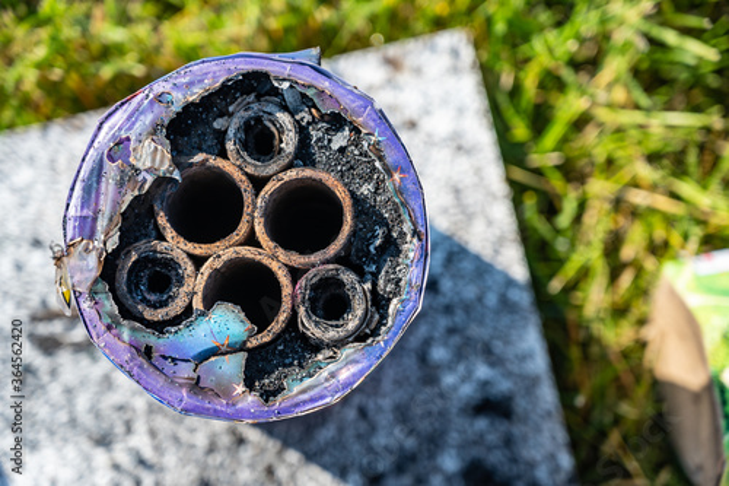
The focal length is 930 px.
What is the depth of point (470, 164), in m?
0.360
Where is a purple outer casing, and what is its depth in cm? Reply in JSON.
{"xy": [111, 203], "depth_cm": 24.8}
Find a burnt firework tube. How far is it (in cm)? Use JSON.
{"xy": [247, 237], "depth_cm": 25.5}
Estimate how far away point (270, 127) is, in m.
0.257
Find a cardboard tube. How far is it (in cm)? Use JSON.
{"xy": [207, 207], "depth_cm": 28.2}
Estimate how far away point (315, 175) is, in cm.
24.9
